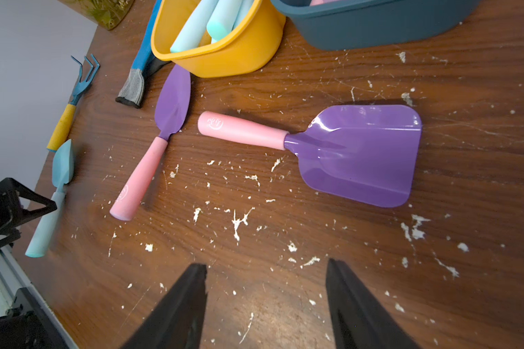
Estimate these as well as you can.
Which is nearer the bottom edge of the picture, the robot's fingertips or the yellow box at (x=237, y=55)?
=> the robot's fingertips
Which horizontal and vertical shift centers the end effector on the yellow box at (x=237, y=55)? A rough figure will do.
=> 0.02 metres left and 0.06 metres up
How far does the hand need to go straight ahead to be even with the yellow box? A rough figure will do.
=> 0.19 metres
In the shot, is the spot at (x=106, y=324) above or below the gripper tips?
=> below
